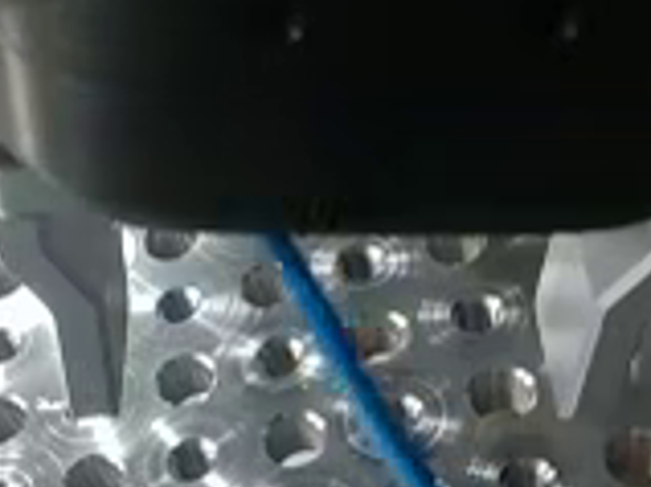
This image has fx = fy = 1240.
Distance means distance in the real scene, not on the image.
Straight-line distance, pixel column 628, row 370 to pixel column 79, row 358: 7 centimetres.
Pixel column 51, row 259 and pixel column 386, row 296 differ in depth, and the closer of them is pixel column 51, row 259.
Pixel column 386, row 296 and pixel column 550, row 308 are 3 centimetres apart.
Along the camera's viewing axis, pixel column 472, row 353 is 17 centimetres out.
Pixel column 255, row 382 sits 18 centimetres from the camera.
